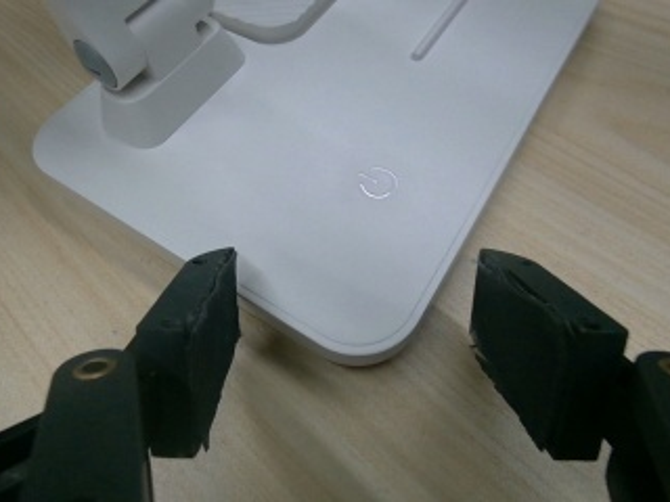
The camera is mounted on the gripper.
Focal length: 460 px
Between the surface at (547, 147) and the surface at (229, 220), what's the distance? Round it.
10 cm

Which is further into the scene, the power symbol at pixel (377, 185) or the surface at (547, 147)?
The surface at (547, 147)

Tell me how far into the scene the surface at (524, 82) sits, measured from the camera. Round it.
15 cm

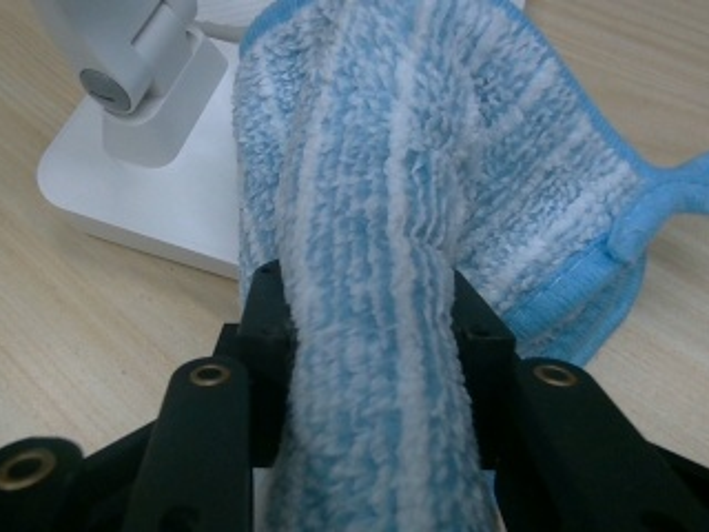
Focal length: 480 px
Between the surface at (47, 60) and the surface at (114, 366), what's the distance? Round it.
13 cm

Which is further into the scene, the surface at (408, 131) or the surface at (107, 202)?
The surface at (107, 202)

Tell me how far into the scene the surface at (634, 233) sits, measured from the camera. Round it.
11 cm

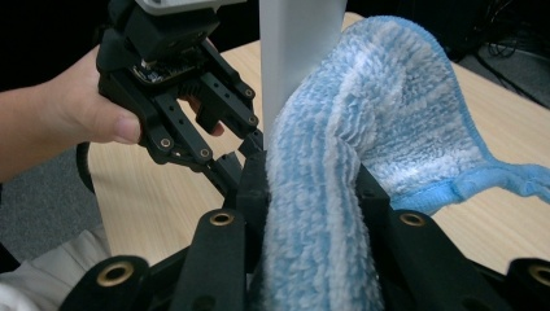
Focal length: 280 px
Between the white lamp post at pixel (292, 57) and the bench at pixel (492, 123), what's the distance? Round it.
44 cm

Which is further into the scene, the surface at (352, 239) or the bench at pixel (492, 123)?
The bench at pixel (492, 123)

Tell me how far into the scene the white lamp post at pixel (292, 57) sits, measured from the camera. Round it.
9 cm

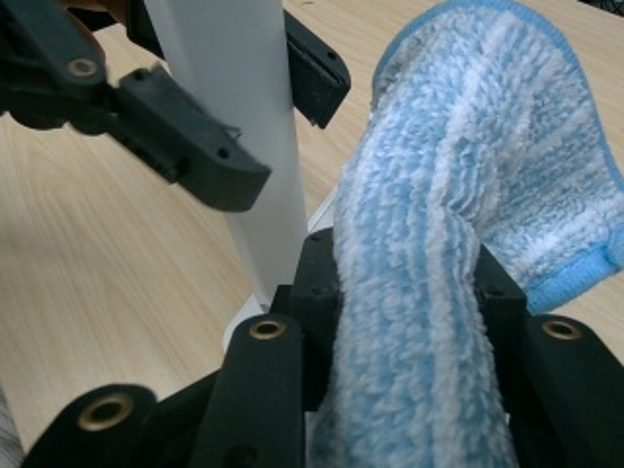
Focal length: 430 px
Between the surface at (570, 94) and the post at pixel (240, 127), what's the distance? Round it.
9 cm

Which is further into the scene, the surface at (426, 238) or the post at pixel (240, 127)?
The post at pixel (240, 127)

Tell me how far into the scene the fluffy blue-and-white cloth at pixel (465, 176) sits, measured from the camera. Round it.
9 cm

